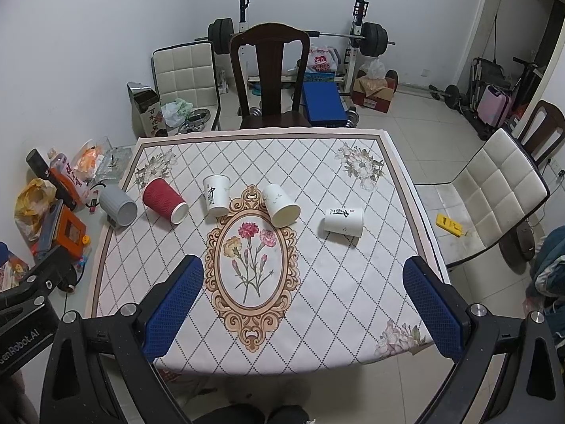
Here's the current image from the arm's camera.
Would pushing the red ribbed cup seen at 160,196 to the left, as seen from the camera, move it toward the plain white paper cup seen at 283,211?
no
Does hugging the right side of the frame give less or more clearance from the red ribbed cup seen at 160,196 than hugging the left side?
more
